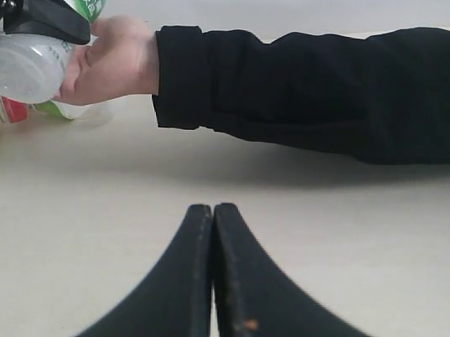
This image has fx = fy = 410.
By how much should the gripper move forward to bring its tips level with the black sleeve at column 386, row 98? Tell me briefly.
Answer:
8.1 in in the pointing direction.
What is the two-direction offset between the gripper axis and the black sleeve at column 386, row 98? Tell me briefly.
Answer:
The gripper should go 5.5 in right and 0.9 in down.
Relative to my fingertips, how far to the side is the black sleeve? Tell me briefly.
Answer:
5.5 in right, roughly.
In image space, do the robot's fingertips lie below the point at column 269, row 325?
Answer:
No.
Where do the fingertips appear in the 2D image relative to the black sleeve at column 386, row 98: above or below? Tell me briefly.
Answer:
In the 2D image, the fingertips are below the black sleeve at column 386, row 98.
